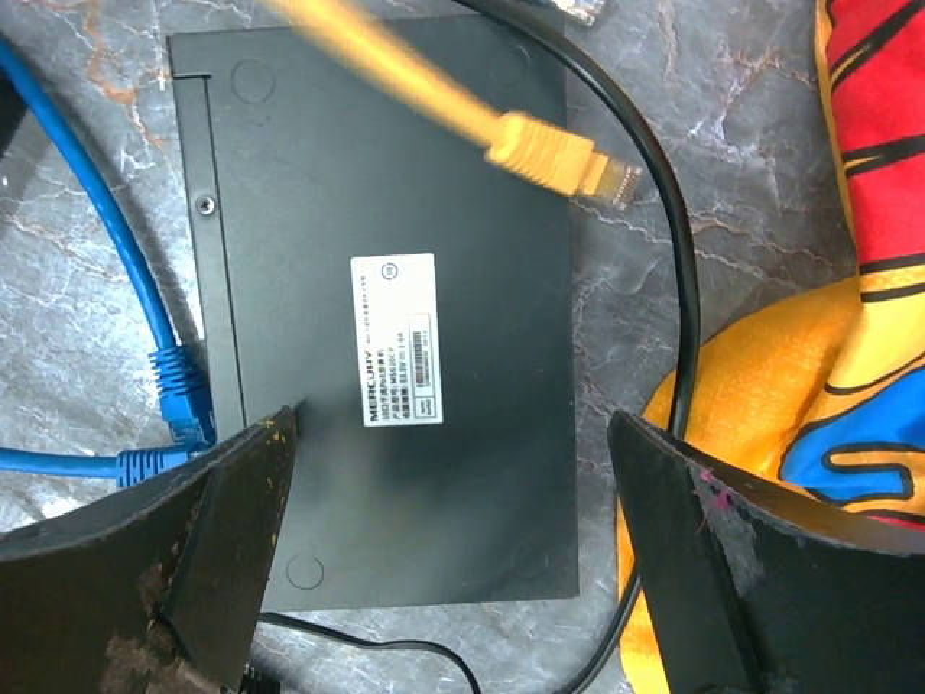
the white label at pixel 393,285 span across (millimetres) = 21
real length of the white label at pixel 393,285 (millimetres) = 45
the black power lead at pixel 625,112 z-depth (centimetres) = 13.5
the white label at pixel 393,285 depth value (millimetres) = 148
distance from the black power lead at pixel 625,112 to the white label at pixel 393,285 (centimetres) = 7.1
